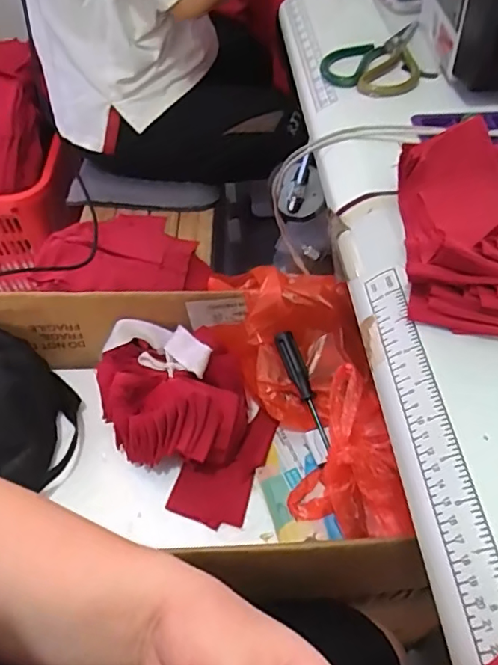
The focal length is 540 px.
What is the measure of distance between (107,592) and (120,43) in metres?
0.730

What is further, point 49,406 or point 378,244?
point 49,406

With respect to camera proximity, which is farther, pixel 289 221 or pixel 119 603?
pixel 289 221

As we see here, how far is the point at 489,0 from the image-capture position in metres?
0.476

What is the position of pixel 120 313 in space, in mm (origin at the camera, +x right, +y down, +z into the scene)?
(-159, -23, 666)

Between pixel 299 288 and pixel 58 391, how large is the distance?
324mm

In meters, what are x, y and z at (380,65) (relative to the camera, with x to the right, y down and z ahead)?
(0.139, -0.281, 0.563)

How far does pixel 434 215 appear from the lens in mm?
400

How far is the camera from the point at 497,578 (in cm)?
26.4

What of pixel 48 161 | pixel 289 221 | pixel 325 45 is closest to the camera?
pixel 325 45

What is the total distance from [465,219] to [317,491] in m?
0.341

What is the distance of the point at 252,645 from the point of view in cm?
23.3

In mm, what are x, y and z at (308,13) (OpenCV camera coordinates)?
(74, -395, 662)

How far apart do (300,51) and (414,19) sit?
143mm

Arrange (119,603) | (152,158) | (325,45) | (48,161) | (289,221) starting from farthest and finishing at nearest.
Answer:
(48,161) → (152,158) → (289,221) → (325,45) → (119,603)

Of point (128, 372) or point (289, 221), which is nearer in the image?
point (128, 372)

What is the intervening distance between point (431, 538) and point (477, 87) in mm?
431

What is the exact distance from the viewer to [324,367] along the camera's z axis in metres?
0.662

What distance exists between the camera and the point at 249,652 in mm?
230

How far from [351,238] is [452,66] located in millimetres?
250

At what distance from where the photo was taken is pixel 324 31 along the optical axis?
0.623 metres

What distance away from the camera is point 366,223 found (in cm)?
43.5

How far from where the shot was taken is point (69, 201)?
3.065ft
